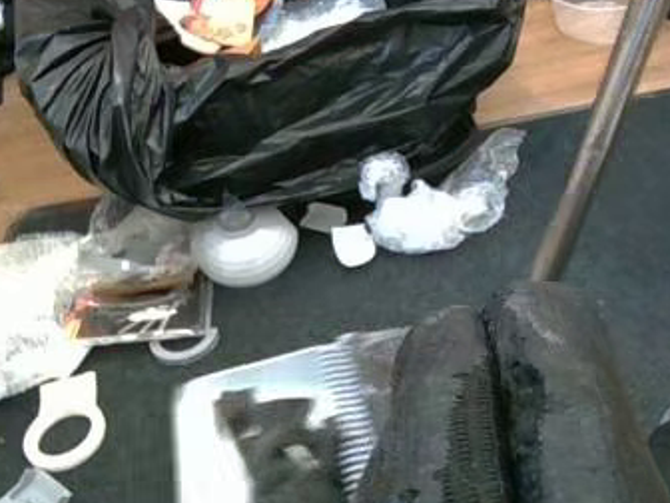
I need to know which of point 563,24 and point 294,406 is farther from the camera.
Point 563,24.
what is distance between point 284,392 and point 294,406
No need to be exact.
2 cm.
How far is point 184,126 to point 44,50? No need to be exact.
14 cm.
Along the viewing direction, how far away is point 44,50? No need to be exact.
77 cm.
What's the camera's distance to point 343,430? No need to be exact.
69 cm.
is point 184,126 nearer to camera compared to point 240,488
No.
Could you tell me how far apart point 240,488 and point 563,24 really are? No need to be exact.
82 cm.
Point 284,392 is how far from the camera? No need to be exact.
73 cm.
